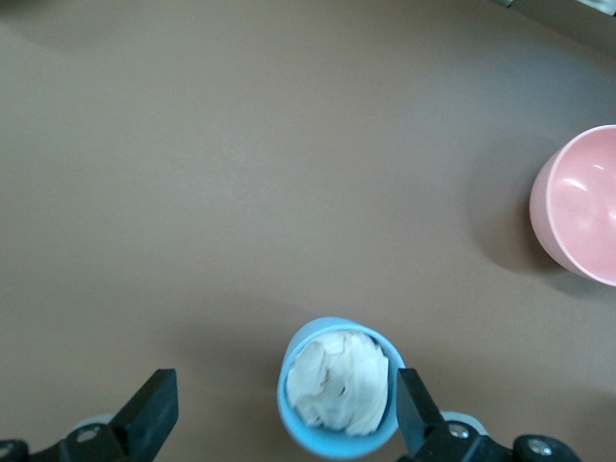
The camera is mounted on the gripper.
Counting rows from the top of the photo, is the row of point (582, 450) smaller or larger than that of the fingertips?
larger
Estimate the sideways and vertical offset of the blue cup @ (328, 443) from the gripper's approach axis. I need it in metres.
right 0.021 metres / down 0.069 metres
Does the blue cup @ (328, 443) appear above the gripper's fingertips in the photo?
no
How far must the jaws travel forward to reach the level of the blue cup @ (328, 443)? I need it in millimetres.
about 55 millimetres
